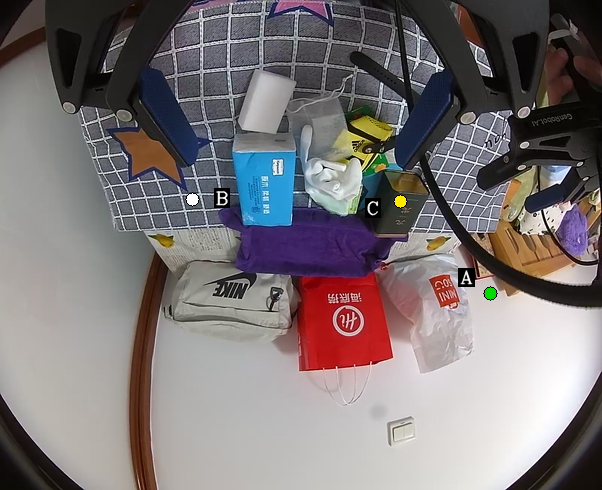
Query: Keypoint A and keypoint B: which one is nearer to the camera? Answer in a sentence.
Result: In this photo, of keypoint A and keypoint B, the one closer to the camera is keypoint B.
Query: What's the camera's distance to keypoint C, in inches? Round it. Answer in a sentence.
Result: Measured from the camera, keypoint C is 14 inches away.
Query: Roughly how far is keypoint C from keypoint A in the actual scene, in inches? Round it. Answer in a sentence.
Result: distance from keypoint C to keypoint A is roughly 33 inches
